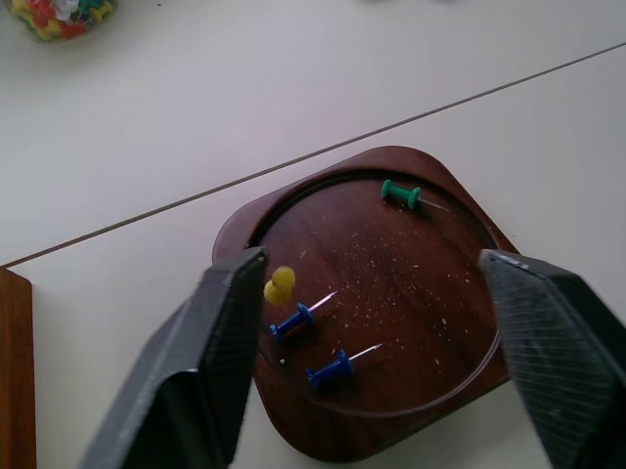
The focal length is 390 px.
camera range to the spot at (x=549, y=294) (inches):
2
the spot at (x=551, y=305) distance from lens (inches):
2
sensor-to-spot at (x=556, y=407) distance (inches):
2
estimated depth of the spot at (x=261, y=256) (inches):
3
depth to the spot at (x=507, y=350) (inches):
3
